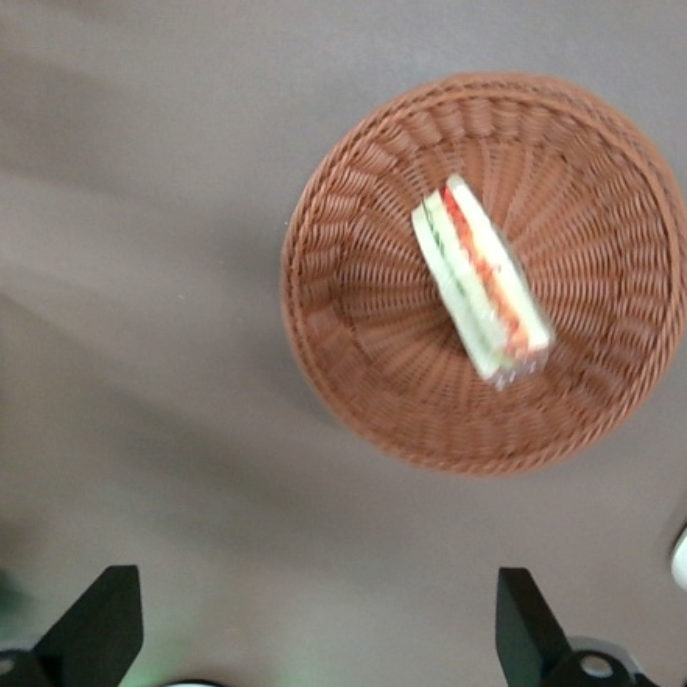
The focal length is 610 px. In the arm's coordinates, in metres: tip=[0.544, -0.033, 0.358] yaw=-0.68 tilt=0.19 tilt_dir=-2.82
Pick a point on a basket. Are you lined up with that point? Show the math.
Basket: pixel (351, 295)
Where the gripper would land: (394, 311)
Error right in the image ≈ -0.036 m
Error up in the image ≈ 0.012 m
Image right, in the arm's axes = (cos(yaw), sin(yaw)) = (cos(-0.68), sin(-0.68)) = (0.778, -0.629)
Image up, in the arm's axes = (-sin(yaw), cos(yaw)) = (0.629, 0.778)
Move = error right * image right + error up * image up = -0.036 * (0.778, -0.629) + 0.012 * (0.629, 0.778) = (-0.020, 0.032) m
Target = tip + move = (0.544, -0.033) + (-0.020, 0.032) = (0.524, -0.001) m
Distance to move = sqrt((-0.020)^2 + 0.032^2) = 0.038 m
Lined up (within 0.02 m)? 0.038 >= 0.02, so no
